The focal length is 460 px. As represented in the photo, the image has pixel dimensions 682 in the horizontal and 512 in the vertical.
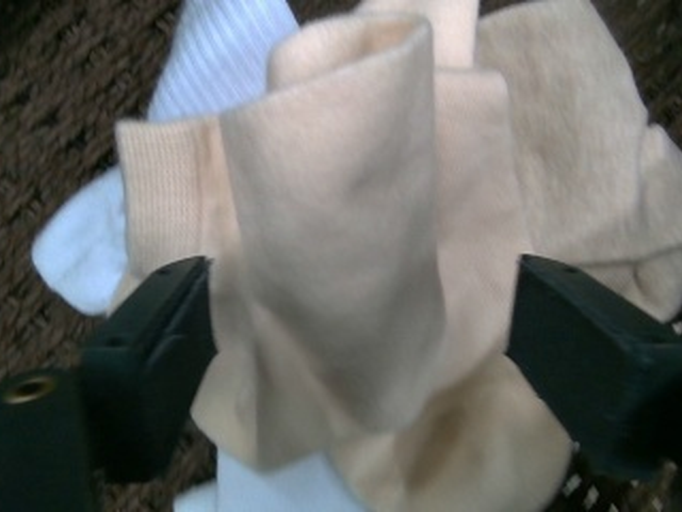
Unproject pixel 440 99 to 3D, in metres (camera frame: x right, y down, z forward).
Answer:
(0.024, -0.039, 0.116)

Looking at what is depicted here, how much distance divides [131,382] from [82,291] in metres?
0.087

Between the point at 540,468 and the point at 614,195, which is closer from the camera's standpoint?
the point at 540,468

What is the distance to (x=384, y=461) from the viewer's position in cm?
13.0

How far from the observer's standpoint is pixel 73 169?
0.481 feet

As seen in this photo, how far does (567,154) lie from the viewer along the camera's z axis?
5.73 inches

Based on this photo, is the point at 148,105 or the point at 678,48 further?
the point at 678,48

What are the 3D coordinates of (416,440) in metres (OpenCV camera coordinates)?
(0.022, 0.053, 0.134)

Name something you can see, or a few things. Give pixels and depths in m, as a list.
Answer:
- white sock (218,54): 0.117 m

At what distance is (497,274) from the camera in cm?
13.9

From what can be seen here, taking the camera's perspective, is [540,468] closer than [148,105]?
Yes

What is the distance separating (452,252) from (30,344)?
0.135m

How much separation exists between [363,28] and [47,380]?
7.9 cm

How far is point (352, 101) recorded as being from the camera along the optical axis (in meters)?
0.085

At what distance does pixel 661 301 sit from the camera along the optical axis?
15.8 centimetres

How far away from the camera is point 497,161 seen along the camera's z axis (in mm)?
125

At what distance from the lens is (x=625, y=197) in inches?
5.67

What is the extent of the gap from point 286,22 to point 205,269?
0.069 m
